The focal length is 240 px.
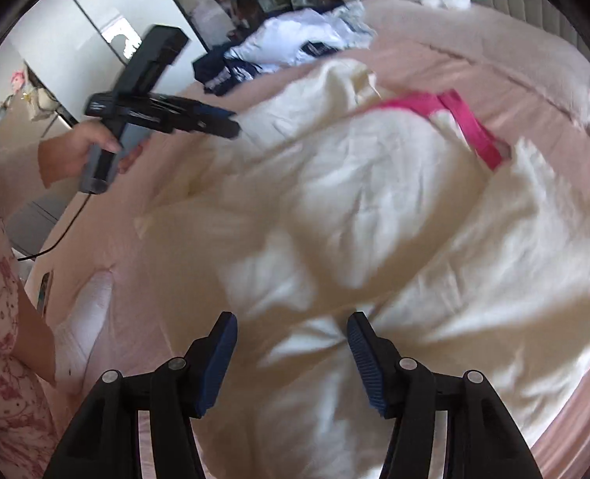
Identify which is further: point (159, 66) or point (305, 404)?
point (159, 66)

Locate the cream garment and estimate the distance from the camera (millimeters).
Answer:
[372,201], 149 millimeters

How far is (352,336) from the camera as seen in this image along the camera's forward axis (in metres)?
0.101

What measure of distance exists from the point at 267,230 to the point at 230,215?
3.5cm

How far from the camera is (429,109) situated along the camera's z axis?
0.536 feet

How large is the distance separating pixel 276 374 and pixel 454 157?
0.190 m

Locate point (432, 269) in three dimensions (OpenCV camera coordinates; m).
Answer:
(0.076, 0.016, 0.118)

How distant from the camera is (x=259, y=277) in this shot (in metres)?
0.141

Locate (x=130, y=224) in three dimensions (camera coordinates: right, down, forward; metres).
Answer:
(-0.223, -0.022, 0.274)

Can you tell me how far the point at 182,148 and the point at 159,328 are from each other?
9.61 inches

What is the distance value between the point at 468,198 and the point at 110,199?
1.678ft

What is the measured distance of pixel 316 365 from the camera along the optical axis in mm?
113

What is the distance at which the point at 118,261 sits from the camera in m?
0.248

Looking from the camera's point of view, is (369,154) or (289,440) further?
(369,154)

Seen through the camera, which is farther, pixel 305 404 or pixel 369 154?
pixel 369 154

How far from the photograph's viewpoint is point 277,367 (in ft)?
0.379

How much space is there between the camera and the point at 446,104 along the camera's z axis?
0.159 metres

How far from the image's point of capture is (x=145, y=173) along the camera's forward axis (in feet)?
1.055
